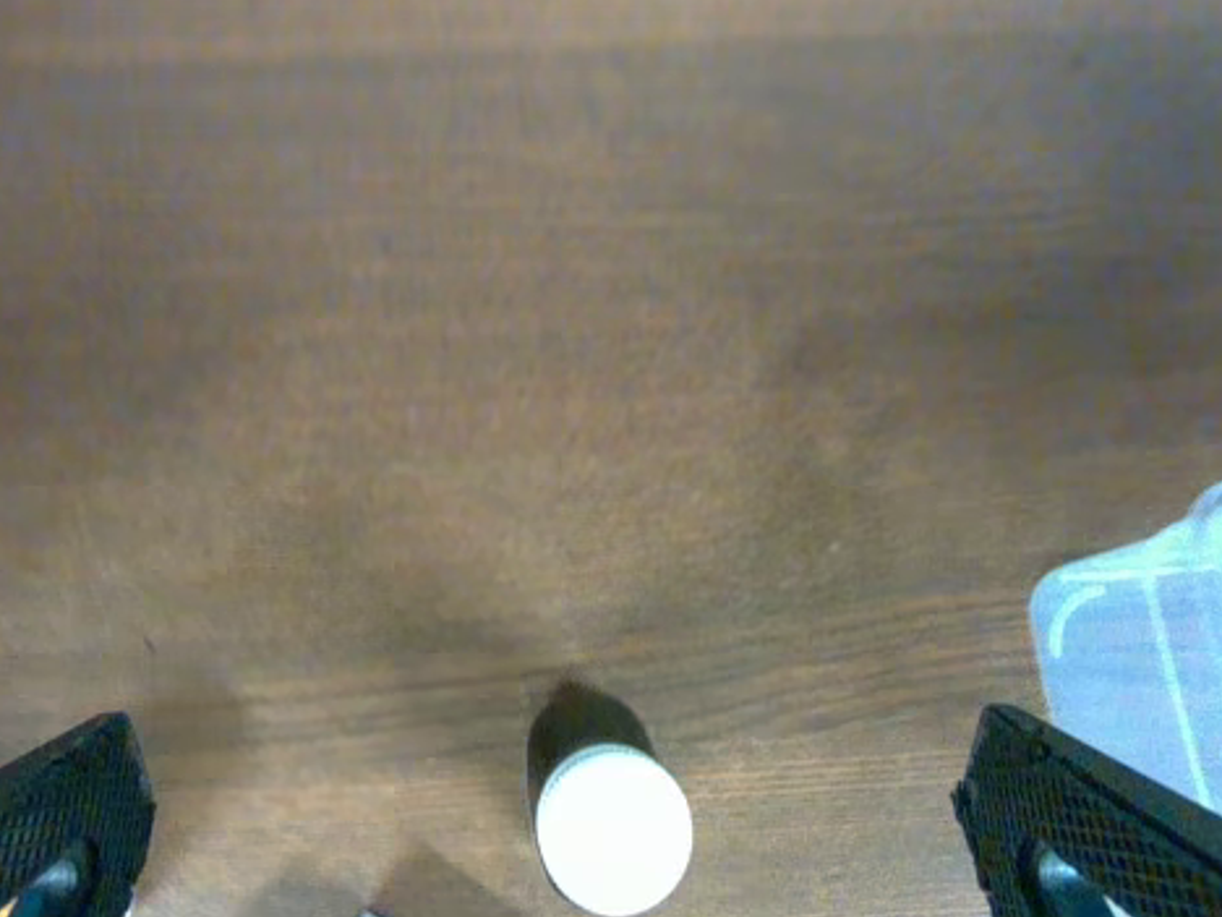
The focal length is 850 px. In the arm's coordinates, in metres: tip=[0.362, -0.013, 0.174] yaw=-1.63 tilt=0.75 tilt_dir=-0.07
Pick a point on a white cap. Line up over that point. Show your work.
White cap: at (609, 819)
Going straight down, the gripper lands at: (549, 731)
Error right in the image ≈ 0.011 m
Error up in the image ≈ -0.015 m
Image right, in the arm's axes = (cos(yaw), sin(yaw)) = (cos(-1.63), sin(-1.63)) = (-0.059, -0.998)
Image up, in the arm's axes = (-sin(yaw), cos(yaw)) = (0.998, -0.059)
Move = error right × image right + error up × image up = 0.011 × (-0.059, -0.998) + (-0.015) × (0.998, -0.059) = (-0.016, -0.010) m
Goal = tip + move = (0.362, -0.013) + (-0.016, -0.010) = (0.346, -0.023) m
Distance to move = √((-0.016)² + (-0.010)²) = 0.019 m
Lined up to begin with (within 0.02 m)? 0.019 < 0.02, so yes
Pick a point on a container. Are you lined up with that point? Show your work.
Container: at (1215, 633)
Going straight down, the gripper lands at: (549, 731)
Error right in the image ≈ 0.228 m
Error up in the image ≈ 0.034 m
Image right, in the arm's axes = (cos(yaw), sin(yaw)) = (cos(-1.63), sin(-1.63)) = (-0.059, -0.998)
Image up, in the arm's axes = (-sin(yaw), cos(yaw)) = (0.998, -0.059)
Move = error right × image right + error up × image up = 0.228 × (-0.059, -0.998) + 0.034 × (0.998, -0.059) = (0.020, -0.230) m
Goal = tip + move = (0.362, -0.013) + (0.020, -0.230) = (0.382, -0.243) m
Distance to move = √(0.020² + (-0.230)²) = 0.231 m
Lined up (within 0.02 m)? 0.231 ≥ 0.02, so no
